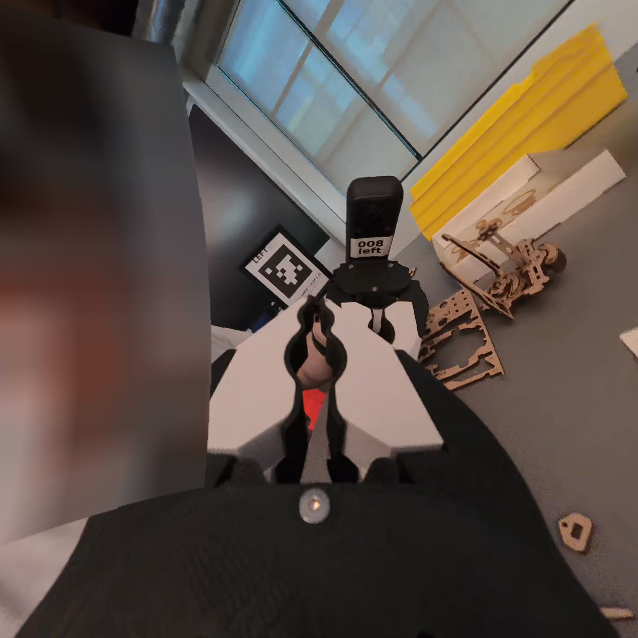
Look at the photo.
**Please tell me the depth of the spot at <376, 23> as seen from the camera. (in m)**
I'd estimate 2.103 m.

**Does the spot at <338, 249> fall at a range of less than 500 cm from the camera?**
Yes.

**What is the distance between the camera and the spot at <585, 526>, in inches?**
It's roughly 4.6 in from the lens.

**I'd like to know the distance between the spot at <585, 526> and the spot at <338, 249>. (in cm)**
Somewhere around 288.6 cm.

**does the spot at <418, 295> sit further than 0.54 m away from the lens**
No.

